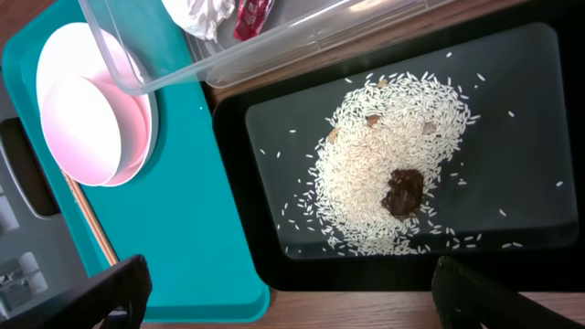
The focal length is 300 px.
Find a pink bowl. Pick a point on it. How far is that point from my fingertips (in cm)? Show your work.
Where the fingertips would meet: at (289, 272), depth: about 9.5 cm
Pink bowl: at (92, 119), depth: about 34.2 cm
Forward = object depth - fingertip depth = 34.2 - 9.5 = 24.7 cm
Right of the fingertips: about -22.9 cm
Down from the fingertips: about -8.6 cm
Straight-line distance = sqrt(forward^2 + right^2 + down^2) = sqrt(24.7^2 + (-22.9)^2 + (-8.6)^2) = 34.8 cm
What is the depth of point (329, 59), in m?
0.253
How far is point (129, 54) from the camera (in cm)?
22.0
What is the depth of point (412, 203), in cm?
23.8
